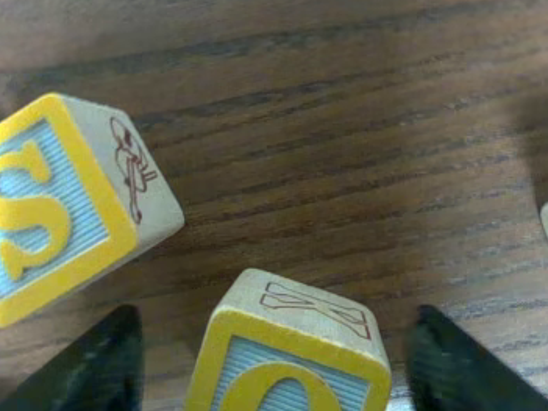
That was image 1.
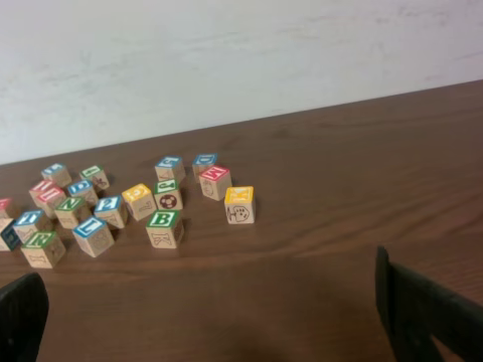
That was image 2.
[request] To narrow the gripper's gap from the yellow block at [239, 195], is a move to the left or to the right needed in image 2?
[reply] right
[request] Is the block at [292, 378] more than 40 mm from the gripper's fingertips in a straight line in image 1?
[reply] no
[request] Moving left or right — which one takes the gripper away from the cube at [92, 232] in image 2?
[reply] right
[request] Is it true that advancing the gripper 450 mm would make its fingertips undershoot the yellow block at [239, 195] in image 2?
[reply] no
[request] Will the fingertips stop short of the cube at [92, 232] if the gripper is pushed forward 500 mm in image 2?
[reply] no
